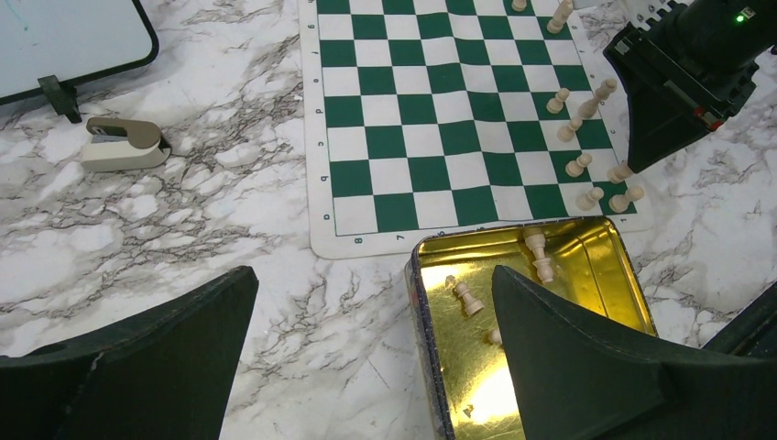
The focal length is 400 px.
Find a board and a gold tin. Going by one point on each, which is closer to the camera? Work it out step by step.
Board: at (438, 156), depth ≈ 38.7 cm
Gold tin: at (470, 391), depth ≈ 31.0 cm
Depths: 31.0 < 38.7
Closer to the camera: gold tin
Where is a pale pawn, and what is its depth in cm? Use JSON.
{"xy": [621, 201], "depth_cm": 38.0}
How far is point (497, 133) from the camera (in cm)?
40.4
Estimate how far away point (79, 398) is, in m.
0.064
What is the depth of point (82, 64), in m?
0.340
